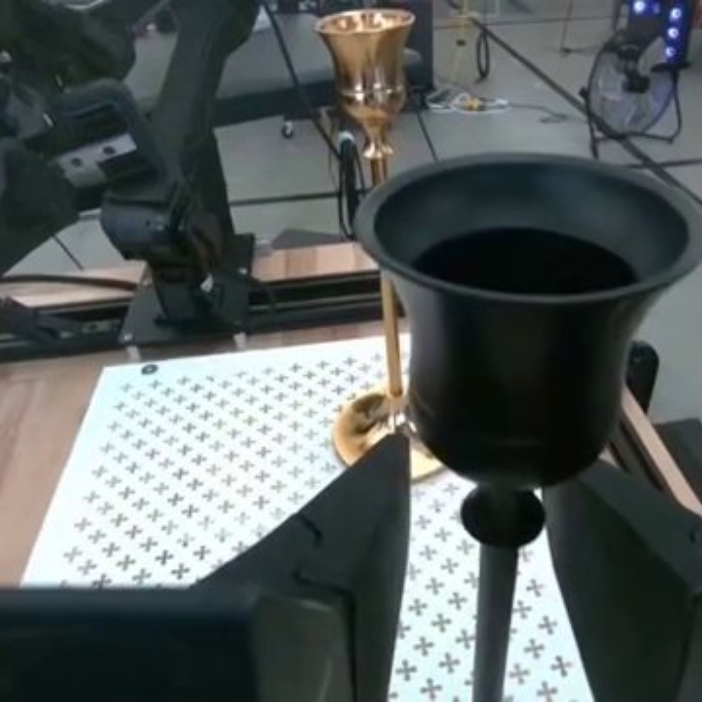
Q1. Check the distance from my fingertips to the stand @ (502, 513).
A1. Estimated at 0.016 metres.

